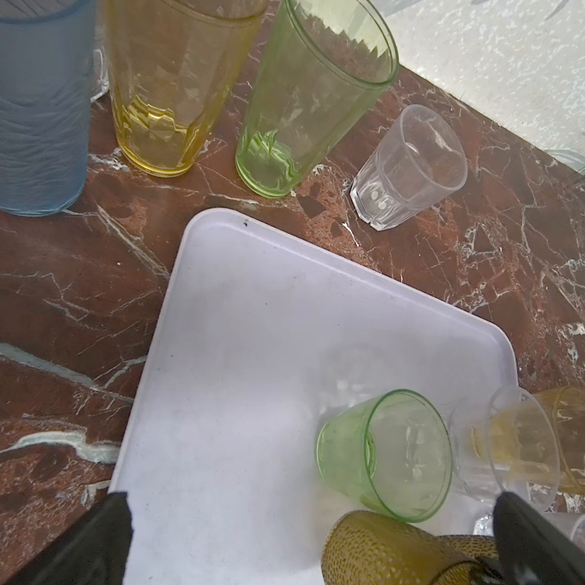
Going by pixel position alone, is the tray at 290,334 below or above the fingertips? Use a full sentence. The tray at 290,334 appears above the fingertips in the 2D image.
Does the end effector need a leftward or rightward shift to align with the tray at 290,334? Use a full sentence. Compared with the jaws, the tray at 290,334 is off to the left.
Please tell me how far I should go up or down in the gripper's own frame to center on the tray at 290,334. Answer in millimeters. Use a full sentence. The up/down move of the end effector in its own frame that lines it up with the tray at 290,334 is 64 mm down.
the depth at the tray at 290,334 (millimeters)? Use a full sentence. The range from the camera to the tray at 290,334 is 299 mm.
